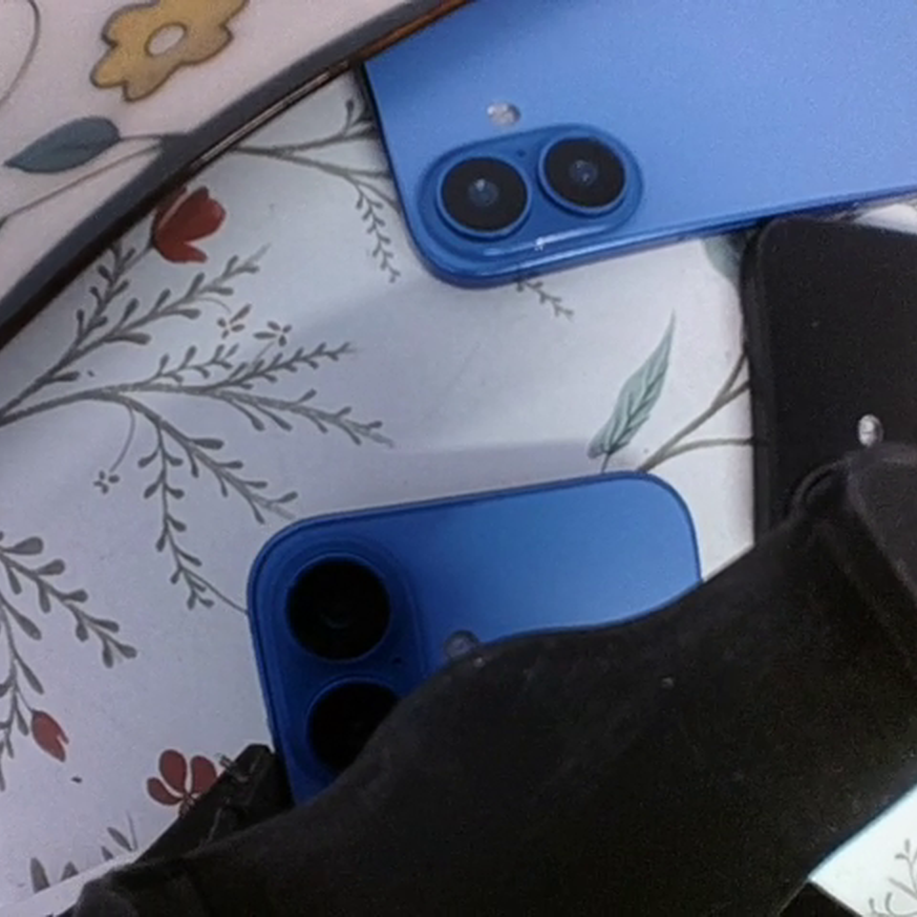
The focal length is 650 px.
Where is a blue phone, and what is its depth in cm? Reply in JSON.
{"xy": [365, 600], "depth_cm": 10.0}
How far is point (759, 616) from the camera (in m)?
0.04
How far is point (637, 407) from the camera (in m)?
0.11
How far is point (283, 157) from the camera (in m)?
0.11
